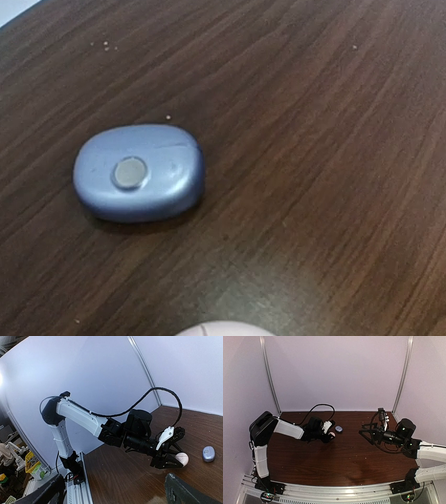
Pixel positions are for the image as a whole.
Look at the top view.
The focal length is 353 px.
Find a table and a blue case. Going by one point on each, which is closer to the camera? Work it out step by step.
Table: at (381, 153), depth ≈ 18.5 cm
Blue case: at (137, 171), depth ≈ 15.0 cm
Comparison: 15.0 < 18.5
Answer: blue case
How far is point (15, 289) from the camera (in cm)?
15.2
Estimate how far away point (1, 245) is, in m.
0.163
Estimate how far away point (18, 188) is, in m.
0.180
